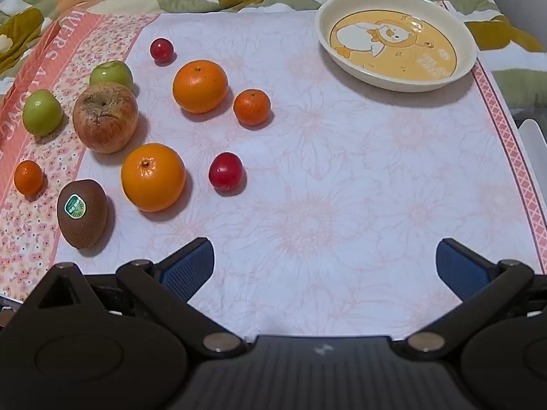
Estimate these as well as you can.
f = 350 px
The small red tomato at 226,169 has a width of 3.0 centimetres.
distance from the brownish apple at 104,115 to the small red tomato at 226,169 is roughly 13.1 centimetres
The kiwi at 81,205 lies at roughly 24.0 centimetres from the camera.
